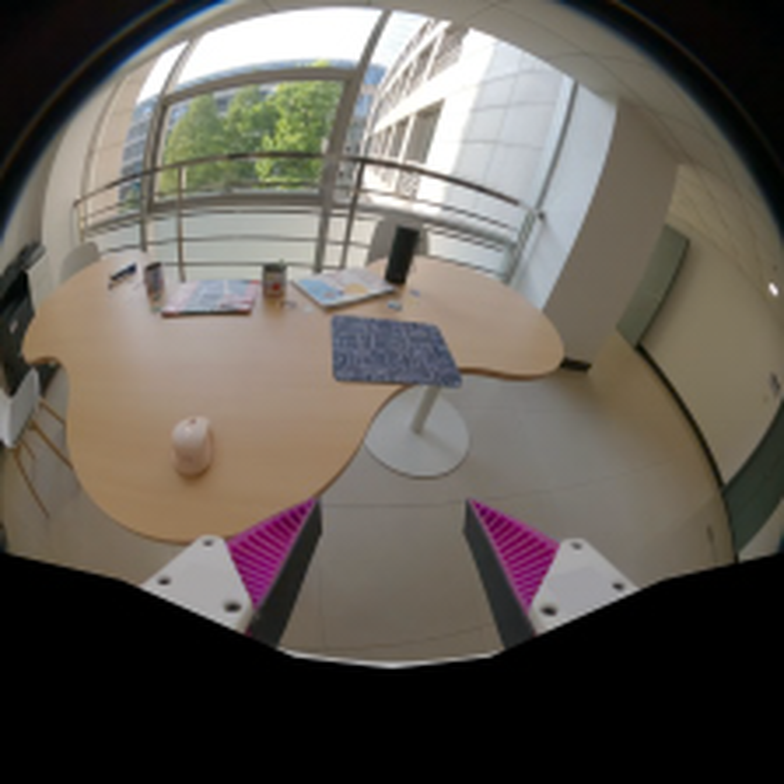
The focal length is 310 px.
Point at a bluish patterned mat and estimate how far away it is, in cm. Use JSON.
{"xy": [393, 351], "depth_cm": 73.9}
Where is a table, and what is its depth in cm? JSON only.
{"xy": [211, 379], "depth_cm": 54.7}
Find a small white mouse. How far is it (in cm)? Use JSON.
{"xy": [190, 442], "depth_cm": 39.6}
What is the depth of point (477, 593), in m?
1.02
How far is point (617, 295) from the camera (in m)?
1.98
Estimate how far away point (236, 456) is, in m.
0.45
